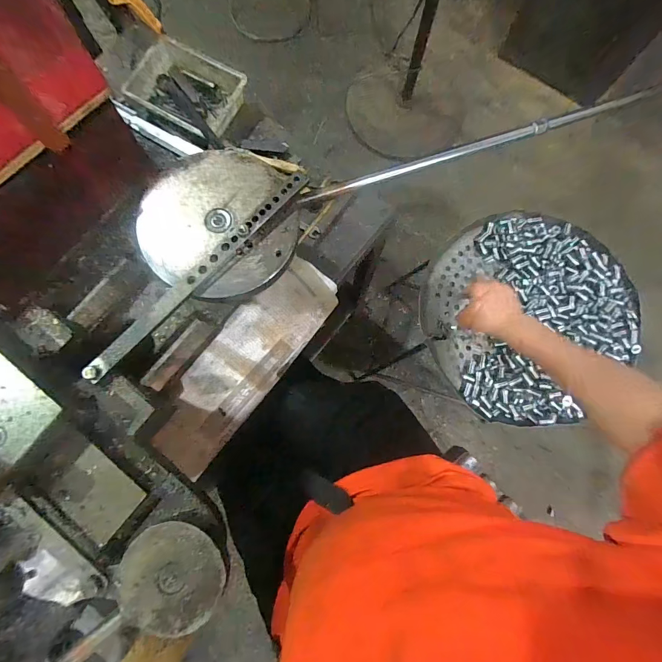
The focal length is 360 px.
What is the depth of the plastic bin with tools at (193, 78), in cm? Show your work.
Edges: (138, 61), (237, 114)
Actual size ≈ 18.6 cm
Size in pixels = √((237 - 138)² + (114 - 61)²) = 112 px
Depth = focal length · actual size / size in pixels = 360 · 18.6 / 112 = 59.8 cm
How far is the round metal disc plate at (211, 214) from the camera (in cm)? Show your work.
Edges: (135, 224), (299, 224)
Actual size ≈ 19.9 cm
Size in pixels = 299 - 135 = 164 px
Depth = focal length · actual size / size in pixels = 360 · 19.9 / 164 = 43.7 cm
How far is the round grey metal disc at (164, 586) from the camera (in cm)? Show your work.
Edges: (170, 520), (170, 639)
Actual size ≈ 11.1 cm
Size in pixels = 639 - 520 = 119 px
Depth = focal length · actual size / size in pixels = 360 · 11.1 / 119 = 33.6 cm
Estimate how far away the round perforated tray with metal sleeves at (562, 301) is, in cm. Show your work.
Edges: (420, 317), (641, 317)
Actual size ≈ 40.2 cm
Size in pixels = 641 - 420 = 221 px
Depth = focal length · actual size / size in pixels = 360 · 40.2 / 221 = 65.5 cm
